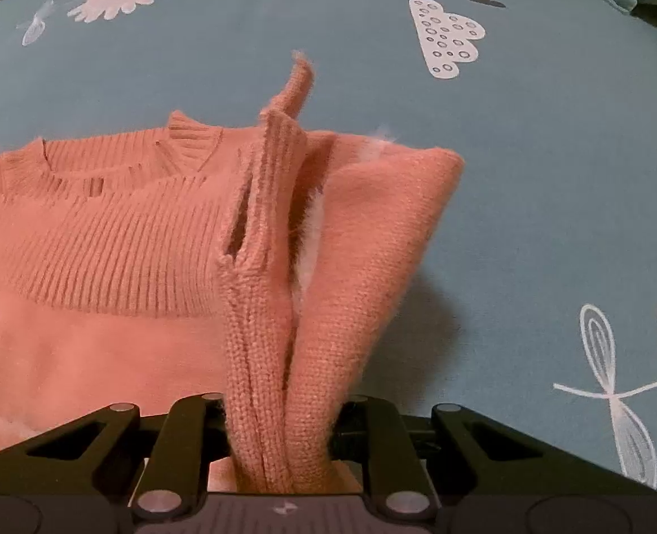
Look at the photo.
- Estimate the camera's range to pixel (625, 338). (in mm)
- Somewhere near 196 millimetres.
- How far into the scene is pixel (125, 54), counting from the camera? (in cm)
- Roughly 32.4 centimetres from the viewpoint.
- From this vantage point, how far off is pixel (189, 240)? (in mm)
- That's 206 millimetres.
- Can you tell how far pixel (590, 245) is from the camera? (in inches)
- That's 8.8 inches.
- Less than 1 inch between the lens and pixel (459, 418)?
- no
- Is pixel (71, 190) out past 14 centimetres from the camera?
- yes
